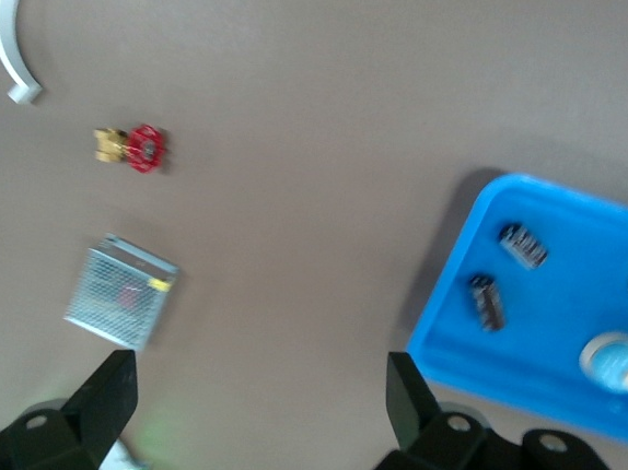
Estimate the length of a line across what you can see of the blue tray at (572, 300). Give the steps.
Physical span ~ 25.7 cm
Edges: (517, 406), (584, 194)
Span in the image = sqrt((584 - 517)**2 + (406 - 194)**2) = 222 px
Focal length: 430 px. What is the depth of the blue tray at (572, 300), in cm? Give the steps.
Distance = focal length * physical span / span in the image = 430 * 25.7 / 222 = 49.8 cm
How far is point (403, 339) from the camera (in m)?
0.532
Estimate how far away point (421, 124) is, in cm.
45.3
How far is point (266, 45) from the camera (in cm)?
44.4
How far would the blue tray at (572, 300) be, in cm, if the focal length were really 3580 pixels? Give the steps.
Distance = focal length * physical span / span in the image = 3580 * 25.7 / 222 = 414.4 cm
